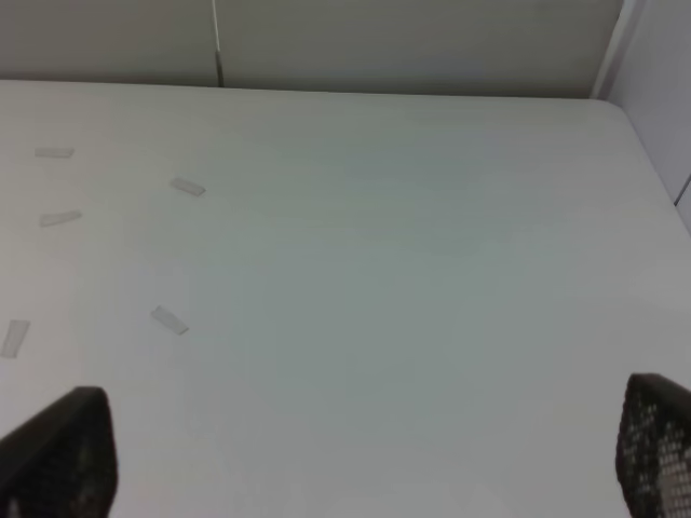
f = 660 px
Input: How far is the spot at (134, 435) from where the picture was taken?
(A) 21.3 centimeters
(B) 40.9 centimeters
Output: (B)
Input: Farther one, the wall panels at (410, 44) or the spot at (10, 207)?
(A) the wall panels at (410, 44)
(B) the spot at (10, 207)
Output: (A)
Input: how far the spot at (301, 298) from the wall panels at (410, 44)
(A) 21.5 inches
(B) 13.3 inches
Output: (B)
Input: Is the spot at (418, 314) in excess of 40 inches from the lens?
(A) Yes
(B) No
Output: (B)
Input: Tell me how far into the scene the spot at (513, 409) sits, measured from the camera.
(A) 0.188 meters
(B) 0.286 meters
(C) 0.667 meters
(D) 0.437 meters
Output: (D)
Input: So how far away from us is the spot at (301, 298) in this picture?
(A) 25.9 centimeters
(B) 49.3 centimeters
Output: (B)
